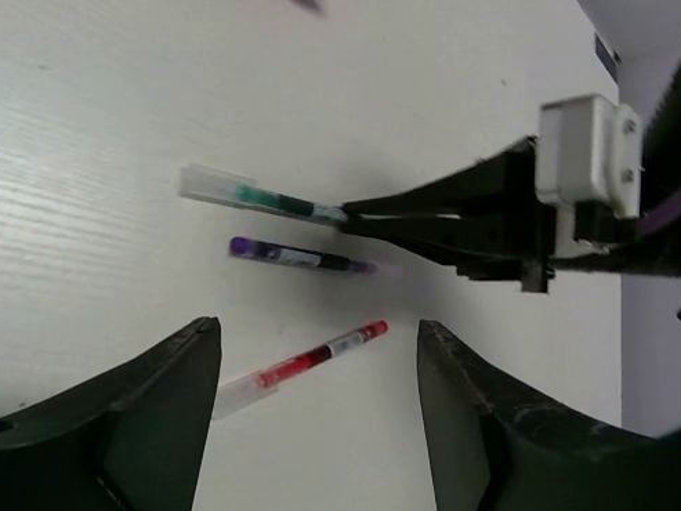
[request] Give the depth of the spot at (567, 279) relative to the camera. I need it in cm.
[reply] 63.6 cm
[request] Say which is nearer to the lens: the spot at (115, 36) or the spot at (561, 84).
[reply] the spot at (115, 36)
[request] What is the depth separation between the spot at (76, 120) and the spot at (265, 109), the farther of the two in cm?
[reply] 8.0 cm
